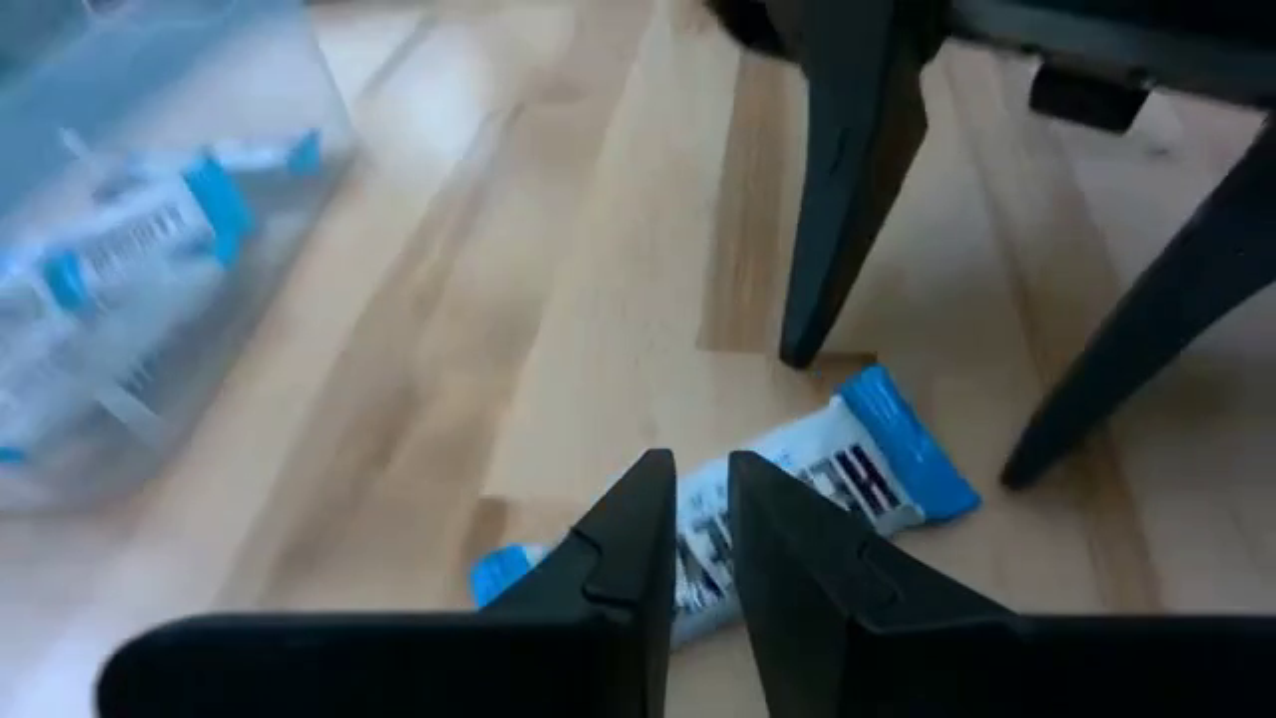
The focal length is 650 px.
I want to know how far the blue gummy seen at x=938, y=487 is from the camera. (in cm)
Looks like 12.0 centimeters.
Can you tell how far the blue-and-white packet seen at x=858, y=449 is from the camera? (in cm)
Estimated at 12.4 centimeters.
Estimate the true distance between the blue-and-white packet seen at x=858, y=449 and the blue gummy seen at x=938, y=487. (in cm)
About 1.6 centimeters, straight-line.
